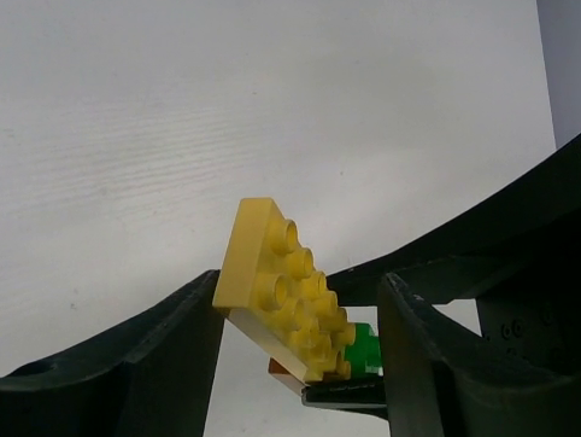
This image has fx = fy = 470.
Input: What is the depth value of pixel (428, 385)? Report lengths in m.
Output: Approx. 0.077 m
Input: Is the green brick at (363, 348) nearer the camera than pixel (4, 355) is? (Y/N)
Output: Y
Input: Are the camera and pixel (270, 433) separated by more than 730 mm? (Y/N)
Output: N
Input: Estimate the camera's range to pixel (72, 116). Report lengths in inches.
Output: Approx. 9.6 in
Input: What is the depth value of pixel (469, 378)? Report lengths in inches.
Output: Approx. 2.6 in
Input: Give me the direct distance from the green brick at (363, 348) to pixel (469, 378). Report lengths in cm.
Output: Approx. 12.8 cm
